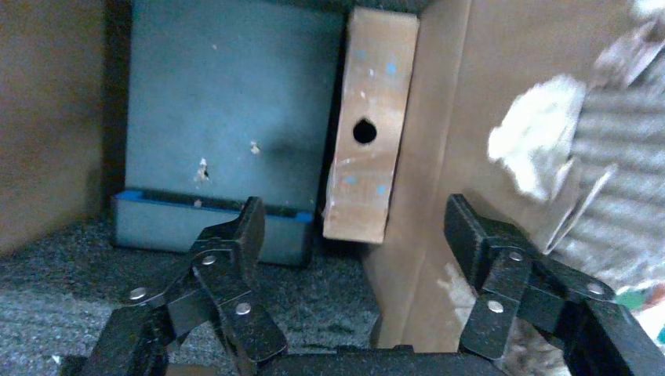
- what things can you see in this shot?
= there's a dark gripper, brown cardboard walls, a blue-grey panel, a narrow brown box-like piece with a round hole, and some blurry whitish scraps on the right.
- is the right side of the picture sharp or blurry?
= fairly blurry
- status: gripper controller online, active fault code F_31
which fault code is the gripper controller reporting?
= it's reporting fault code F_31.
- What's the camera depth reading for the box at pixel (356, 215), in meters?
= 0.260
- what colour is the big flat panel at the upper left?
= it's a dark blue-grey.
